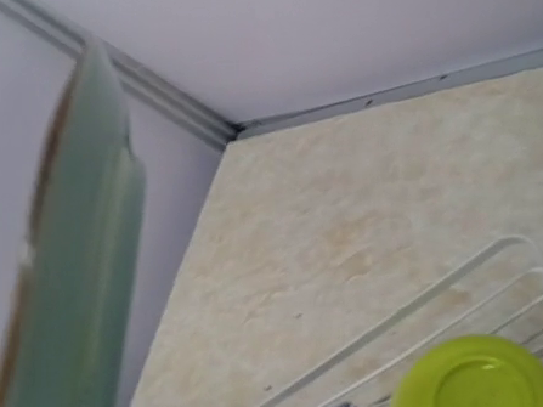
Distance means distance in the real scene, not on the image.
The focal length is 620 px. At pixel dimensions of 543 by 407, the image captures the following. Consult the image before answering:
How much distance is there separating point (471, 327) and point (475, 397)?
143mm

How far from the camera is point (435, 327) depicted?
49.3cm

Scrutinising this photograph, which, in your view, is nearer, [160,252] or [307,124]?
[307,124]

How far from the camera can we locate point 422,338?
49.9 cm

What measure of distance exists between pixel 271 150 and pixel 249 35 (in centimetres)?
16.7

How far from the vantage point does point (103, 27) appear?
78.6 centimetres

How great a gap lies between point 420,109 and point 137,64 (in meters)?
0.42

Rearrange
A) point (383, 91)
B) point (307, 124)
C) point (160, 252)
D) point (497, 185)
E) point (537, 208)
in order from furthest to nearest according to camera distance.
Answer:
point (160, 252) > point (307, 124) > point (383, 91) > point (497, 185) > point (537, 208)

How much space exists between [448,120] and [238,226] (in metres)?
0.32

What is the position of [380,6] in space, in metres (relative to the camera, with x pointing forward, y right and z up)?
(0.581, 0.106, 0.192)

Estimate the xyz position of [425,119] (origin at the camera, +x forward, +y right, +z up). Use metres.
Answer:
(0.614, 0.157, 0.085)

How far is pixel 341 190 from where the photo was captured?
66.4 centimetres

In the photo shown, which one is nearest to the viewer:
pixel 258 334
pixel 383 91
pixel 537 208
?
pixel 537 208

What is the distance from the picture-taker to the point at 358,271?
0.59m

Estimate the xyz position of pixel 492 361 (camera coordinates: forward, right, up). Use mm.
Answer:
(335, 125, -91)

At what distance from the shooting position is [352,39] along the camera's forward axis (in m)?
0.65

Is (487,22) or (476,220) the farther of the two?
(487,22)

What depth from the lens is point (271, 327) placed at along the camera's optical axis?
0.65 metres

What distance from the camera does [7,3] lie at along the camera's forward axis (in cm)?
74.4

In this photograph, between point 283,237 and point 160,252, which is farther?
point 160,252

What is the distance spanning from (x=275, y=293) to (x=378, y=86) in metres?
0.27

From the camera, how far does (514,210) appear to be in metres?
0.48

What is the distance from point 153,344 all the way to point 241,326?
183 millimetres
